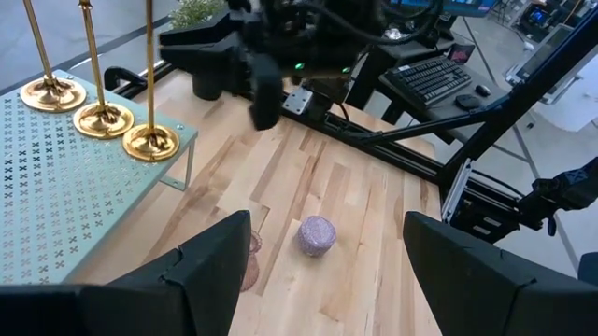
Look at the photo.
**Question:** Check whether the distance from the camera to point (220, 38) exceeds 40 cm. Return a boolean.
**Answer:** False

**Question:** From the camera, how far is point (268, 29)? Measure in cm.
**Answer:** About 28.6 cm

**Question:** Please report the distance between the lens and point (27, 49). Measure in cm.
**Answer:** About 175.1 cm

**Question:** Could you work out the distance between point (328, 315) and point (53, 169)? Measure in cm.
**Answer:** About 40.6 cm

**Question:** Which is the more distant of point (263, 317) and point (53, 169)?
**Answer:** Point (263, 317)

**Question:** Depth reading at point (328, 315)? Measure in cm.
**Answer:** About 45.9 cm

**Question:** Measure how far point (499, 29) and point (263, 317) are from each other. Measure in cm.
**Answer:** About 459.5 cm

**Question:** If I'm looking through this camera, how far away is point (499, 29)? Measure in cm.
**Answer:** About 372.7 cm

